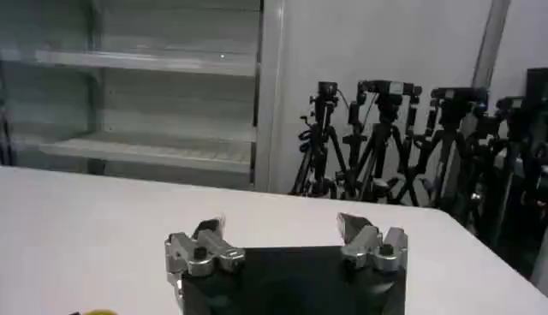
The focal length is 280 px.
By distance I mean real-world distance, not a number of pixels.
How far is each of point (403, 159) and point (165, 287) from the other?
1147 millimetres

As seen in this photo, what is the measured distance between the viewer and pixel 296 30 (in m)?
1.48

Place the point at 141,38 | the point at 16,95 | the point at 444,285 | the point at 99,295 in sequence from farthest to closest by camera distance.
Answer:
the point at 141,38 → the point at 16,95 → the point at 444,285 → the point at 99,295

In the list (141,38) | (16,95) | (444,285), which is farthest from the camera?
(141,38)

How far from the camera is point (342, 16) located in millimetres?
1457

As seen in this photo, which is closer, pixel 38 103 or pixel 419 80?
pixel 38 103

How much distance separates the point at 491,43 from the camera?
1429 mm

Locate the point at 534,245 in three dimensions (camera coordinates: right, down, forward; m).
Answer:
(1.083, 0.346, 1.182)

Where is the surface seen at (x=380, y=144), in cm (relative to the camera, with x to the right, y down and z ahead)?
(42.9, -7.8, 117.7)

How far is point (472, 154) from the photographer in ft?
3.48

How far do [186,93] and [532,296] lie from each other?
4.701 feet

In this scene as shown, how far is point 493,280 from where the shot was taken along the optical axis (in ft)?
1.27

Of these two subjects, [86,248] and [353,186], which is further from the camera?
[353,186]

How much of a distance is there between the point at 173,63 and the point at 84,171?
88.5 centimetres

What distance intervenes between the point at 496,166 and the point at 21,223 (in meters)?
1.50

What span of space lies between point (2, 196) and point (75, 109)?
0.99 m

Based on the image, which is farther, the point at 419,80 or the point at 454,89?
the point at 419,80

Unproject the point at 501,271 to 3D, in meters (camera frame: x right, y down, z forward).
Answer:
(0.326, 0.158, 0.408)

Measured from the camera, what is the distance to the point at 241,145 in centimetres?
137.5

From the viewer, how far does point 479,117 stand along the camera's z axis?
39.58 inches

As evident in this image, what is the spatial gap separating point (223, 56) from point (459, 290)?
134.9 cm

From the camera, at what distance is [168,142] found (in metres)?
1.34

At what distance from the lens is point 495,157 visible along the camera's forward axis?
3.850 feet
